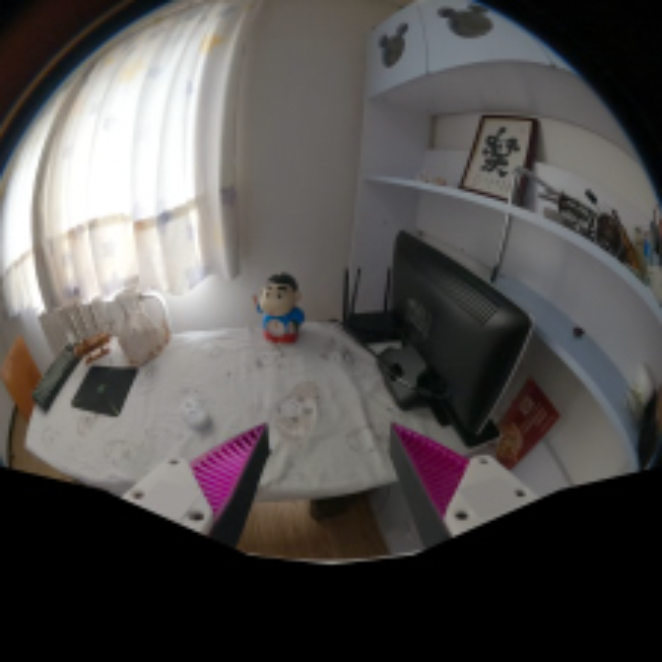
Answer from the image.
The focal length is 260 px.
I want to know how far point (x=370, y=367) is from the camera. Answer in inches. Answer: Approx. 31.0 in
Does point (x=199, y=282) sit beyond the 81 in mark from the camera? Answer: No
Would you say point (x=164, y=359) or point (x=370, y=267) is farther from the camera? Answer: Point (x=370, y=267)
